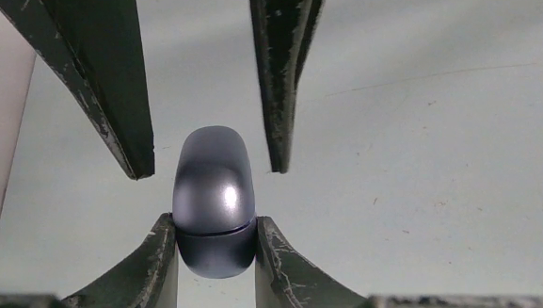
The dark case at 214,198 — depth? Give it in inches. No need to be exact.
5 in
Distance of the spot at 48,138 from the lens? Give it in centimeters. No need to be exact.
51 cm
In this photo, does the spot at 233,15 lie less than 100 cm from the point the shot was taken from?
Yes
